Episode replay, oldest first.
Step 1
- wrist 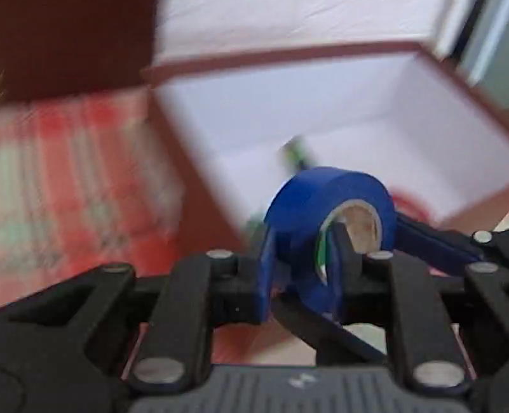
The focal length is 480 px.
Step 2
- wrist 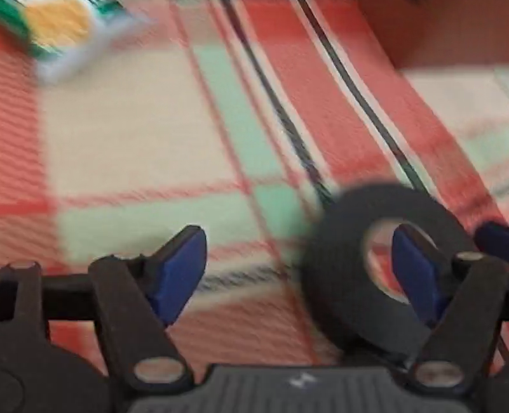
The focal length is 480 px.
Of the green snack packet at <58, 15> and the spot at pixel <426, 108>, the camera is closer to the green snack packet at <58, 15>.
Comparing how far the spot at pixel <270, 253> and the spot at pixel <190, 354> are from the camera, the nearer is the spot at pixel <190, 354>.
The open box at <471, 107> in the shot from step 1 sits 405 mm from the camera.
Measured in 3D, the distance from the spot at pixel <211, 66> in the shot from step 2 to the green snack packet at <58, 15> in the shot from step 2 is 80 mm.
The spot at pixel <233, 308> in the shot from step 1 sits 105 mm from the camera.
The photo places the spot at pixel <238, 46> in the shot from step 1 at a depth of 548 mm.
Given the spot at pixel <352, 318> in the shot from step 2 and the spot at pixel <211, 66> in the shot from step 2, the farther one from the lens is the spot at pixel <211, 66> in the shot from step 2.
